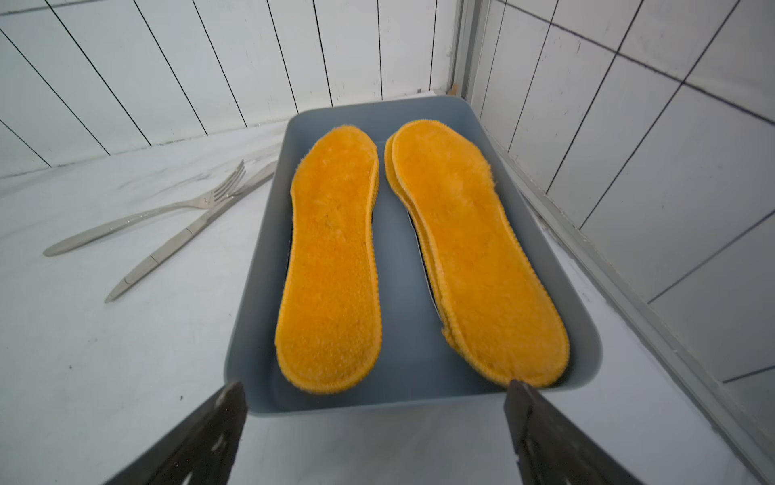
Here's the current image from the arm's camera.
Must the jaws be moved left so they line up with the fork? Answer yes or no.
yes
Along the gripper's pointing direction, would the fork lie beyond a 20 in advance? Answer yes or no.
no
